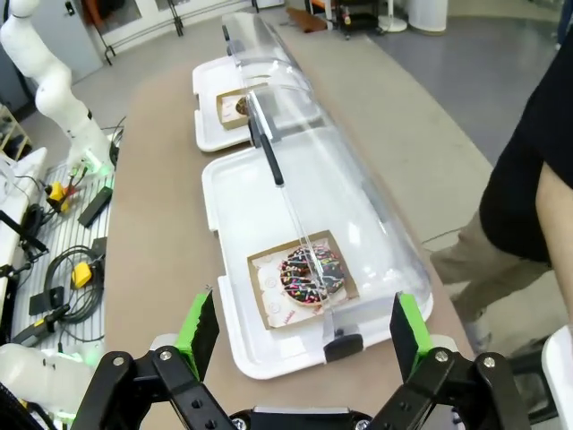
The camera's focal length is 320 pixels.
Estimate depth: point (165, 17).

Point (165, 17) sits about 347.8 cm away.

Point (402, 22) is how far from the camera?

Looks like 276.0 cm.

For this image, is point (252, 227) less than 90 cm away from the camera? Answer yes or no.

Yes.

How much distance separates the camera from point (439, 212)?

Roughly 155.7 cm from the viewpoint.

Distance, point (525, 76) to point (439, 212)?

Best guess: 189.7 cm.

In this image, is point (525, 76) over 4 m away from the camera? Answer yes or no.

No.

